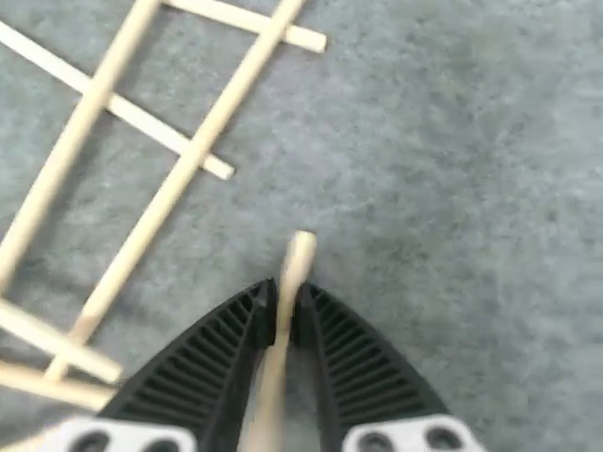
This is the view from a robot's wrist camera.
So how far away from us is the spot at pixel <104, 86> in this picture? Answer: 0.132 m
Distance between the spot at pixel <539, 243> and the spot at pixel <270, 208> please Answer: 0.080 m
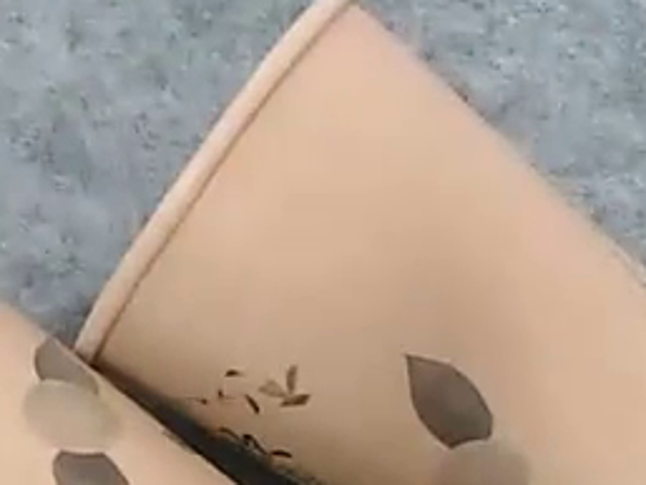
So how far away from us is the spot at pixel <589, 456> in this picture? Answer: 0.155 m
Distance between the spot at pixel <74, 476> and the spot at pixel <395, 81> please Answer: 0.070 m
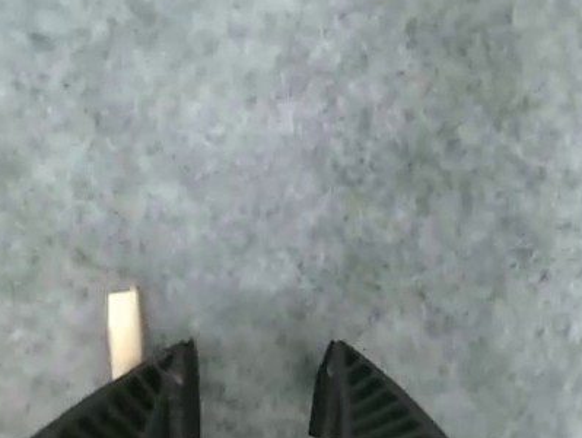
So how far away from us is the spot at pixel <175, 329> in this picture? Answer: 0.118 m
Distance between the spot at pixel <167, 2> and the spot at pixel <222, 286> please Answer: 0.051 m
